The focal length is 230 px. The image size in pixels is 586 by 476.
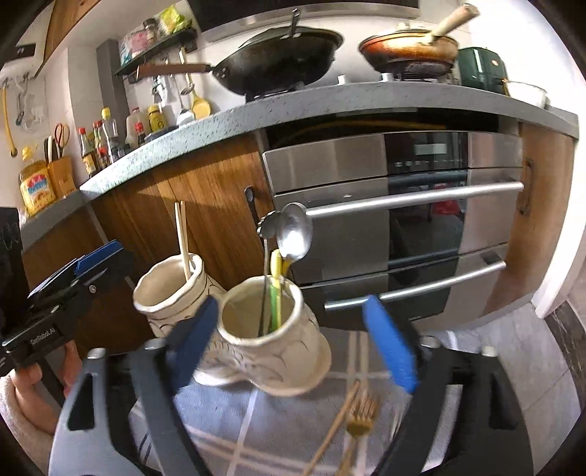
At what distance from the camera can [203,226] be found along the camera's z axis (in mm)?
422

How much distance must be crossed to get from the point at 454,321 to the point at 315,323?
24.95 inches

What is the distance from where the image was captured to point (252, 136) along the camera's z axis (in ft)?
1.099

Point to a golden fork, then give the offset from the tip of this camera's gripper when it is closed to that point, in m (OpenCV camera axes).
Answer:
(360,413), offset (0.071, 0.143, 0.044)

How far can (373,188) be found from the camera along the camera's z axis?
36.6 cm

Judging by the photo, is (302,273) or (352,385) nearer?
(352,385)

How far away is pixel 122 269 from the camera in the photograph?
0.405 feet

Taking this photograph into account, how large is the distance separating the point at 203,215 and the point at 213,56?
2.510ft

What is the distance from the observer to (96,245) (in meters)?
0.427

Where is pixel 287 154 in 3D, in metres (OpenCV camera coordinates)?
(-0.004, -0.138, 0.346)

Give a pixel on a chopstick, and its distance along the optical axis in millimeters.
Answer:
(331,432), 163 millimeters

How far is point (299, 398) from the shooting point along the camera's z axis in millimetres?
206

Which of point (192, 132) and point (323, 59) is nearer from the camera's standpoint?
point (192, 132)

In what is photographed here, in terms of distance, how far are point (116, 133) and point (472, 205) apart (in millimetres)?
1071

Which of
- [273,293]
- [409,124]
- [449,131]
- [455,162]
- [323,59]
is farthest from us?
[323,59]

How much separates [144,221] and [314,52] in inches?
21.74

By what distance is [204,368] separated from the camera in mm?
199

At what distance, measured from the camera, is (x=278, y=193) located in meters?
0.385

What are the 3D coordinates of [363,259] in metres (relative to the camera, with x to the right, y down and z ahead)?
(0.149, 0.039, 0.444)
